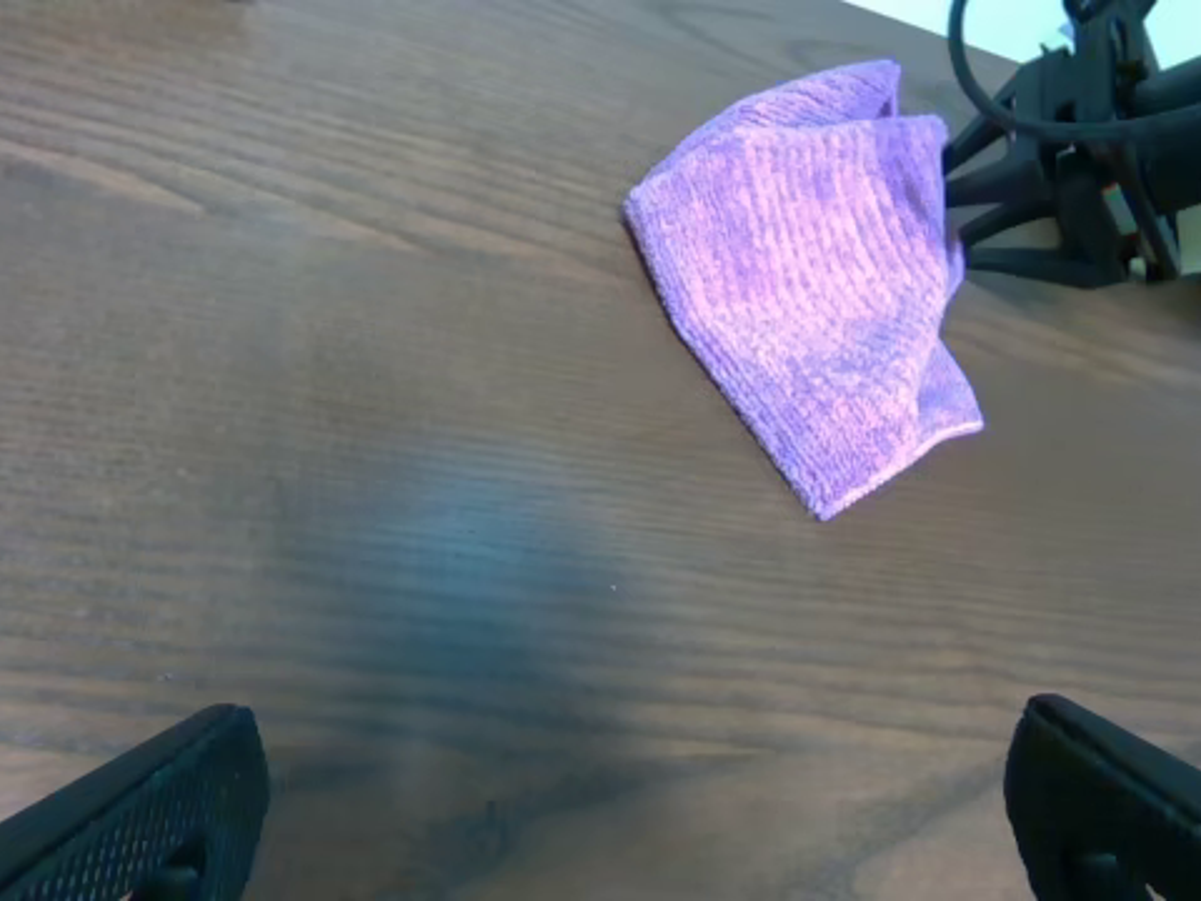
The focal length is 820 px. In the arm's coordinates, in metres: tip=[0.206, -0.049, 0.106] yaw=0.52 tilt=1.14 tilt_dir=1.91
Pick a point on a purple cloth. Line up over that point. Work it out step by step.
Purple cloth: pixel (784, 213)
Going straight down, the gripper lands at: (430, 896)
Error right in the picture ≈ 0.102 m
Error up in the picture ≈ 0.248 m
Picture right, in the arm's axes = (cos(yaw), sin(yaw)) = (cos(0.52), sin(0.52)) = (0.868, 0.497)
Picture up, in the arm's axes = (-sin(yaw), cos(yaw)) = (-0.497, 0.868)
Move = error right × picture right + error up × picture up = 0.102 × (0.868, 0.497) + 0.248 × (-0.497, 0.868) = (-0.035, 0.266) m
Target = tip + move = (0.206, -0.049) + (-0.035, 0.266) = (0.171, 0.217) m
Distance to move = √((-0.035)² + 0.266²) = 0.268 m
Lined up before moving (within 0.02 m)? 0.268 ≥ 0.02, so no
